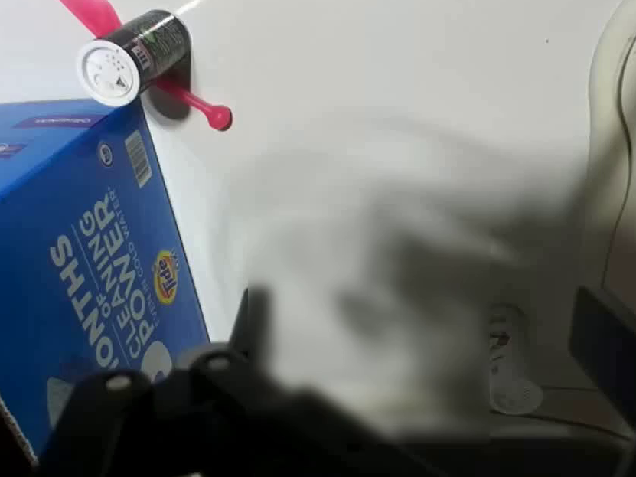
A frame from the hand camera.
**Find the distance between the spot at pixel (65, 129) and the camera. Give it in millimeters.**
401 millimeters

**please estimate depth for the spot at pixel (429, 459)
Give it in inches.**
3.4 inches

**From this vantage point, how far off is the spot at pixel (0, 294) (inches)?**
12.0 inches

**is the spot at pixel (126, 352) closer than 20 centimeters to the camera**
no

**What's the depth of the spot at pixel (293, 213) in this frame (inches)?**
19.3 inches

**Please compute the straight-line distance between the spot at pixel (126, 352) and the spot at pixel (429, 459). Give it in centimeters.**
37.3 centimeters

